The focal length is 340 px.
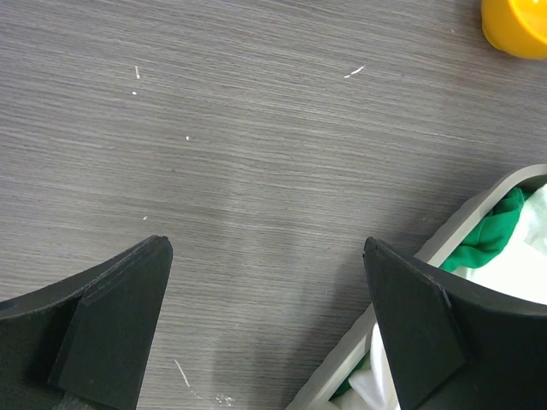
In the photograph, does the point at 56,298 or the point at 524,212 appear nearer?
the point at 56,298

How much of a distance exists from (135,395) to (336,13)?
1.066ft

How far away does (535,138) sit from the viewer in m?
0.327

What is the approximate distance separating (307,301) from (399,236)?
101 mm

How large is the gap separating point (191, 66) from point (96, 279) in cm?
23.1

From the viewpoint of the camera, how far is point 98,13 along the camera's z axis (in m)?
0.270

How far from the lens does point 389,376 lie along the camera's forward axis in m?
0.206

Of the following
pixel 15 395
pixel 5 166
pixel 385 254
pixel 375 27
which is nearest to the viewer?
pixel 15 395

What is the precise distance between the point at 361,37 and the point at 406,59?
47 mm

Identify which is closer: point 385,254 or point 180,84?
point 385,254

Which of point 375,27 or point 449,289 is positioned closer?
point 449,289

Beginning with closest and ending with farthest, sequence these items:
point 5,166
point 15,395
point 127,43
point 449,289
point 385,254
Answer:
1. point 15,395
2. point 449,289
3. point 385,254
4. point 5,166
5. point 127,43

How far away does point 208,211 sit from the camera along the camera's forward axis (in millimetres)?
272

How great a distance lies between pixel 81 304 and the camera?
0.265 feet

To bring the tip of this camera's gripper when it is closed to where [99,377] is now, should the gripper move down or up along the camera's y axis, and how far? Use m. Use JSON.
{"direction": "down", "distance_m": 0.028}

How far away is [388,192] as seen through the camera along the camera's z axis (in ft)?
0.979

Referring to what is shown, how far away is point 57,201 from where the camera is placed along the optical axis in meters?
0.254

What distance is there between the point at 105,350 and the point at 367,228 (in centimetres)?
23.9

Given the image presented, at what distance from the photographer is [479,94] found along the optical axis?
32.1cm

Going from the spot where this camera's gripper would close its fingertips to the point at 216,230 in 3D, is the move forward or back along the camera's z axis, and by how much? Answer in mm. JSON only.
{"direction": "forward", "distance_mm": 123}

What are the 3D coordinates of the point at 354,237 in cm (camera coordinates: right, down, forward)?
(6.9, 2.7, 29.0)

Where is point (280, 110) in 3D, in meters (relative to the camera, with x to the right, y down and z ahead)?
(0.006, -0.083, 0.288)

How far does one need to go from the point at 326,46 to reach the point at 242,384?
0.297 metres

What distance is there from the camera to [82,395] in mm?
82

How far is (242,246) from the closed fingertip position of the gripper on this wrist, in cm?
12.8

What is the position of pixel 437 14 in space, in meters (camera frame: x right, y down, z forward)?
(0.157, -0.186, 0.321)

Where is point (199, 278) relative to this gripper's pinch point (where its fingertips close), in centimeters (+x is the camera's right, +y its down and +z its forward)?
(-5.6, 3.8, 11.8)
